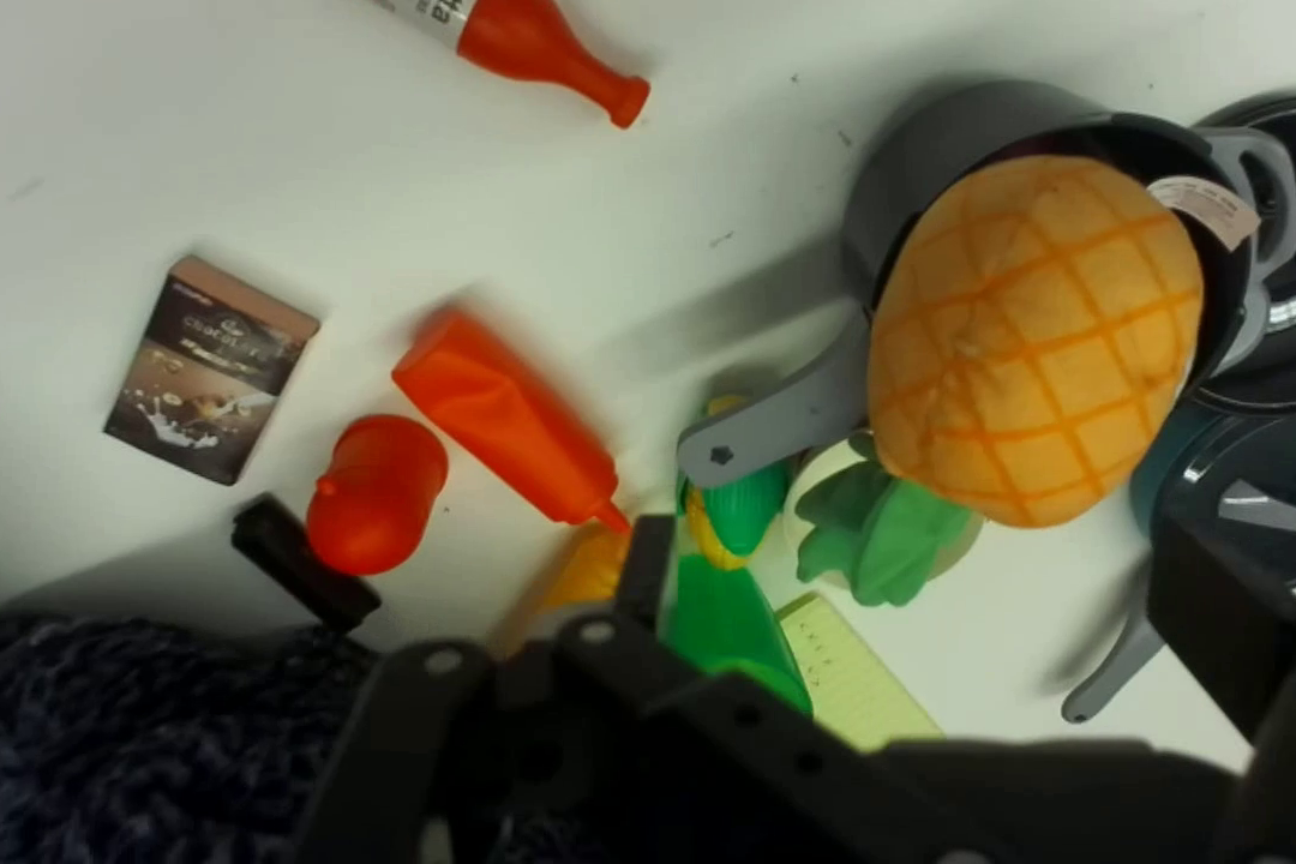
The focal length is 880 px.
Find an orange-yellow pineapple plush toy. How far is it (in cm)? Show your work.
Location: (1037, 319)
Edges: (957, 502), (1109, 167)
Span in pixels = sqrt((1109 - 957)**2 + (502 - 167)**2) = 368 px
Actual span ~ 9.1 cm
Distance = focal length * actual span / span in pixels = 880 * 9.1 / 368 = 21.8 cm
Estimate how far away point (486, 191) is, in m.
0.315
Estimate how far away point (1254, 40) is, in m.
0.312
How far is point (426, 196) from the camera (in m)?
0.314
